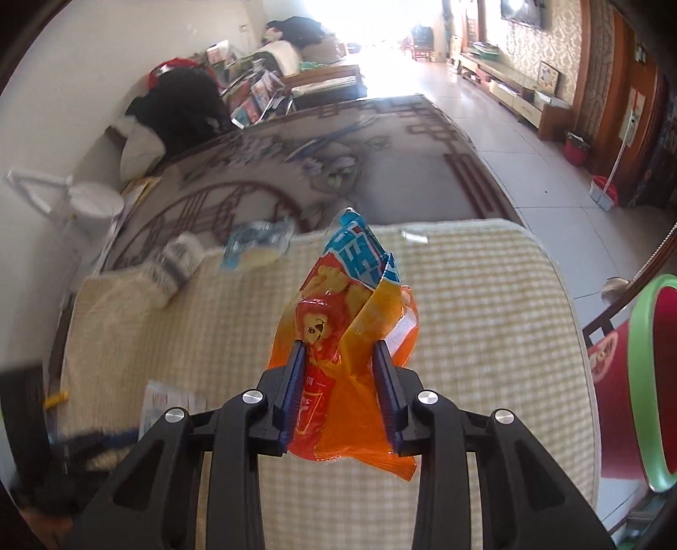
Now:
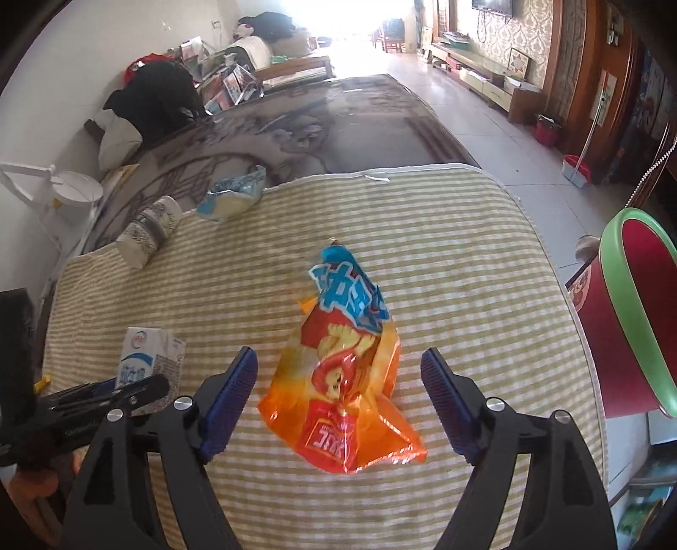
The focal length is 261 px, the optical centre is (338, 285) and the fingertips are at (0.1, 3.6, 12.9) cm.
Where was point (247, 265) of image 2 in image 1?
[272, 328]
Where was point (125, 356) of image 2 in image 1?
[148, 413]
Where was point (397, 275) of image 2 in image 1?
[428, 358]
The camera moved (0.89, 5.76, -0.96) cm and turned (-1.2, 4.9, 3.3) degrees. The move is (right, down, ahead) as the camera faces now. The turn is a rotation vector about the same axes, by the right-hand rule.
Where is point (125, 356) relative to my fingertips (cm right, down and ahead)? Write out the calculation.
Same point in image 1: (148, 413)
Lens distortion: too large to triangulate
Depth by eye ≈ 16.2 cm
Right of the camera ≈ -18.5 cm
Down from the camera ≈ 6.2 cm
From the fingertips = (right, down, depth) - fingertips = (-18.5, 6.2, 16.2) - (0.1, 3.6, 12.9) = (-18.6, 2.6, 3.3) cm
Between the fingers? no
